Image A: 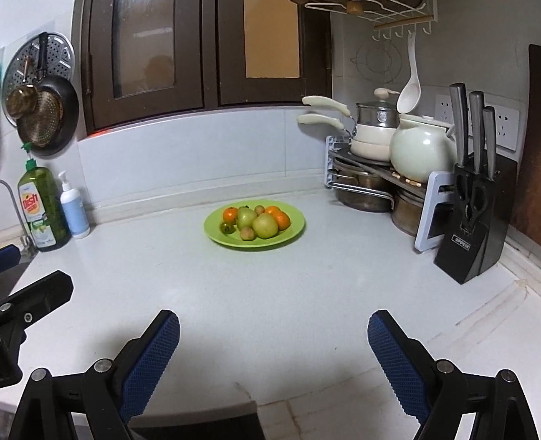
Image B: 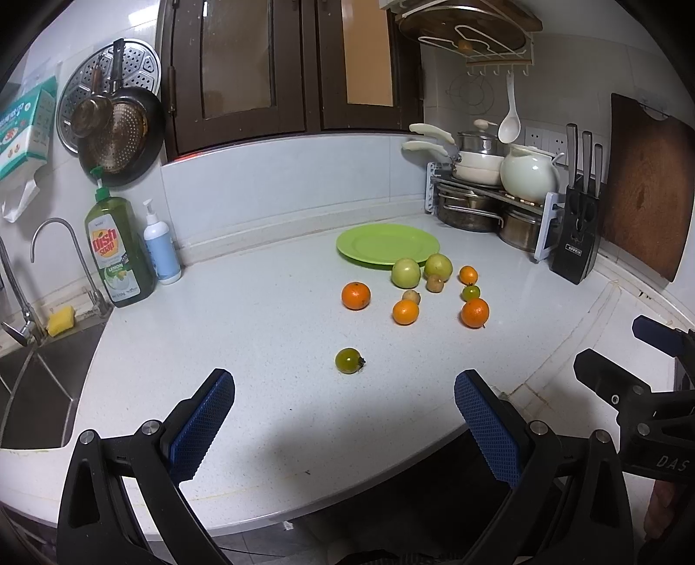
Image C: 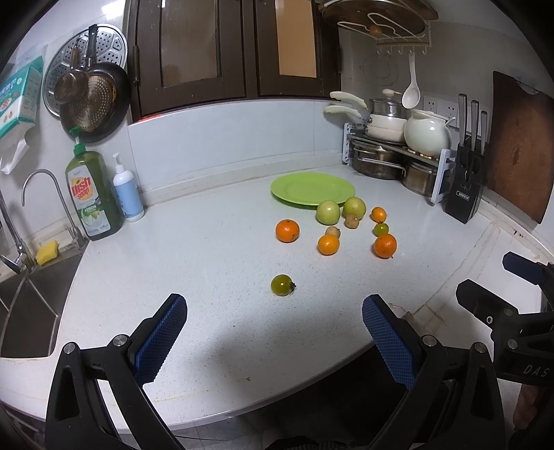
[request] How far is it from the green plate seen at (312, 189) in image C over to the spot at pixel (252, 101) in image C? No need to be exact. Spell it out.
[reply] Thirty-two centimetres
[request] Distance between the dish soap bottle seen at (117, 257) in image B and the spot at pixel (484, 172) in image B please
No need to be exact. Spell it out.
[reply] Eighty-seven centimetres
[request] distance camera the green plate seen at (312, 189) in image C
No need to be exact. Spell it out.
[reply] Fifty-six centimetres
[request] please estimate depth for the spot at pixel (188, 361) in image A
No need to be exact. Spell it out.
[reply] Twenty-seven centimetres
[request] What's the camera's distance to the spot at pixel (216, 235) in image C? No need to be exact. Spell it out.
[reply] Forty-one centimetres
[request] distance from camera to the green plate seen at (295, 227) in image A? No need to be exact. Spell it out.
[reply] Fifty-three centimetres
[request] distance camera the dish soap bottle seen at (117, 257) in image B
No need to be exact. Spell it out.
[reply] Thirty-seven centimetres
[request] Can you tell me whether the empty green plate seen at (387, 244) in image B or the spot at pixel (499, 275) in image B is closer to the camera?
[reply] The spot at pixel (499, 275) in image B
